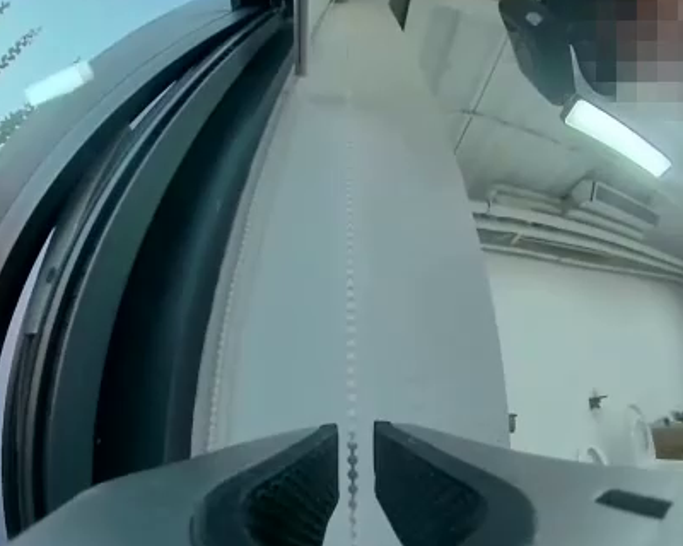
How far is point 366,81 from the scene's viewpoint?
35.4 cm

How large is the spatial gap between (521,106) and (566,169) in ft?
2.454

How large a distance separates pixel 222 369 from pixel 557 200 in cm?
268.1

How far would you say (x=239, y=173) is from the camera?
0.220 m

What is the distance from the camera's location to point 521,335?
5.721 ft

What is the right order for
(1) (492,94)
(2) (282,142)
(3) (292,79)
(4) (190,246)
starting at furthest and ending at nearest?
(1) (492,94) > (3) (292,79) > (2) (282,142) > (4) (190,246)

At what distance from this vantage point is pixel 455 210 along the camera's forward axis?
0.784 feet

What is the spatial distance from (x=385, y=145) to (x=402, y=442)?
0.288 m

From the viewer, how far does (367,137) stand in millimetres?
284

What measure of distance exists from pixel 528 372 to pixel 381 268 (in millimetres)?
2119

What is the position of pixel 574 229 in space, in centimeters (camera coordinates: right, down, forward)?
(200.2, -43.1, 176.8)

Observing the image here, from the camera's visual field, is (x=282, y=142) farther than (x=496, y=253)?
No

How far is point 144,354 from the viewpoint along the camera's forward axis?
0.424 ft

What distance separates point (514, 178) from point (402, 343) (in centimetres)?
222.2

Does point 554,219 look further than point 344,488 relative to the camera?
Yes

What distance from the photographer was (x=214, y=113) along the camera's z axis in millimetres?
237

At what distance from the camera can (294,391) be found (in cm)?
15.9

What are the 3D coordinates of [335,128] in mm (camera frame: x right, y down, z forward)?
(-8, -172, 290)

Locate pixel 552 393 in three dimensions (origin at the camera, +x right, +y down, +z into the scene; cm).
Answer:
(166.1, 90.8, 153.2)

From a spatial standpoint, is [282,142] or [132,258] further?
[282,142]

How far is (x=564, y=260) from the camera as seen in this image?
2.056 m

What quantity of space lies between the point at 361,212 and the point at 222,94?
0.199m

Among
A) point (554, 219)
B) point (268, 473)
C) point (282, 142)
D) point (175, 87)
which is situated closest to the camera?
point (268, 473)
